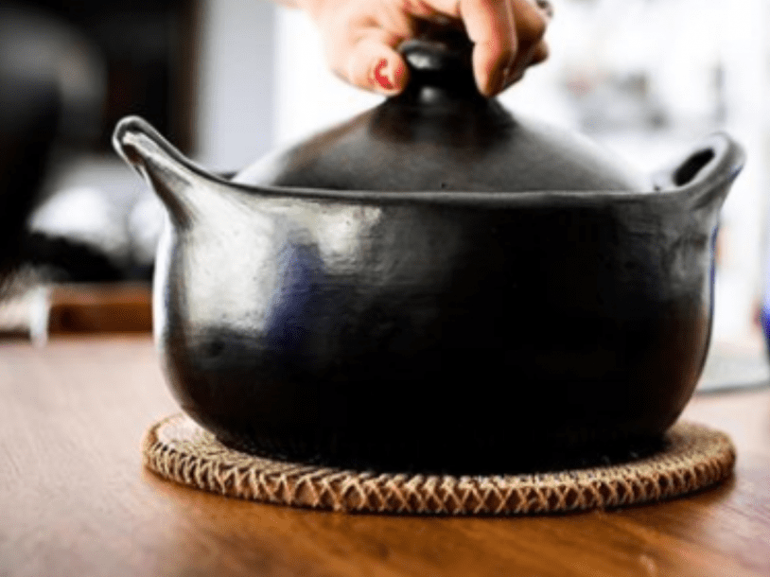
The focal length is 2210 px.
[request] What does the black ceramic dish at (434, 288) measure across (centimetres)? Number only.
[reply] 23.0
[request] Length of the woven trivet at (438, 493) (longest side) (centimetres)? Number only.
[reply] 23.8
[request] Please tell me the depth of the woven trivet at (438, 493) as seen from the camera. (Unit: centimetres) Number only.
[reply] 89.3
[request] Please report the distance between the lens and the black ceramic dish at (434, 288). (Unit: centimetres) Number only.
[reply] 89.9
